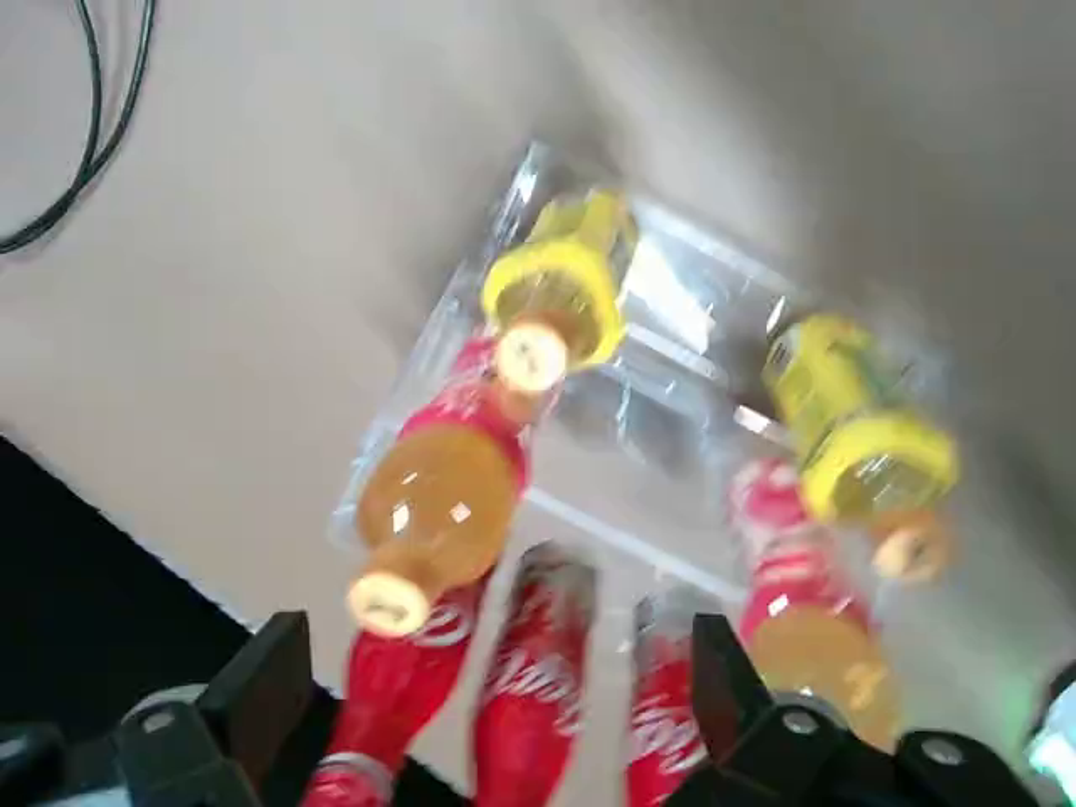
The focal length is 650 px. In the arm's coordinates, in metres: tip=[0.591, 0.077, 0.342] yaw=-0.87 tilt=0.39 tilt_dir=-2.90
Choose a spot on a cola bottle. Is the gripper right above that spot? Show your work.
Cola bottle: at (528, 718)
Spot straight below the gripper: (591, 360)
Offset right in the picture ≈ -0.015 m
Offset up in the picture ≈ -0.138 m
Picture right, in the arm's axes = (cos(yaw), sin(yaw)) = (cos(-0.87), sin(-0.87)) = (0.645, -0.764)
Picture up, in the arm's axes = (-sin(yaw), cos(yaw)) = (0.764, 0.645)
Move = offset right * picture right + offset up * picture up = -0.015 * (0.645, -0.764) + (-0.138) * (0.764, 0.645) = (-0.115, -0.078) m
Goal = tip + move = (0.591, 0.077) + (-0.115, -0.078) = (0.476, -0.001) m
Length of the move = sqrt((-0.115)^2 + (-0.078)^2) = 0.139 m
Lined up (within 0.02 m)? 0.139 >= 0.02, so no
